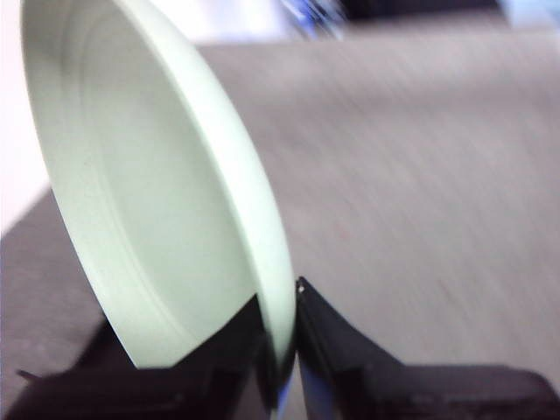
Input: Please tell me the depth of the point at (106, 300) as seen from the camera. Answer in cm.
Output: 21.8
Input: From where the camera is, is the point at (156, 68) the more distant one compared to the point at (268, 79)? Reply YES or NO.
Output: NO
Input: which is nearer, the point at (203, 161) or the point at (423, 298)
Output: point at (203, 161)
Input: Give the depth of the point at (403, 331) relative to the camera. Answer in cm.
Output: 37.7
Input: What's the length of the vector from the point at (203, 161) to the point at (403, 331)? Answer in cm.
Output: 30.2
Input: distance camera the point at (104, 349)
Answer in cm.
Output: 43.7
